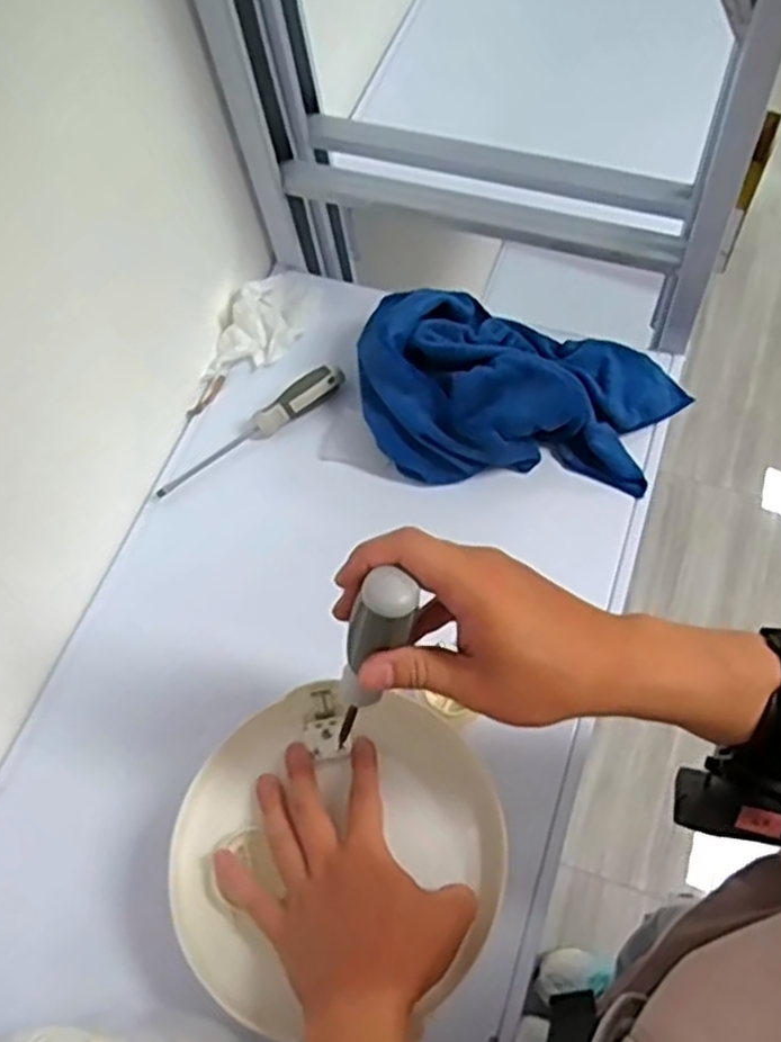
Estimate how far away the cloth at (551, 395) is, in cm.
67.9
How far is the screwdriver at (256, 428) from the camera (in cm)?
70.2
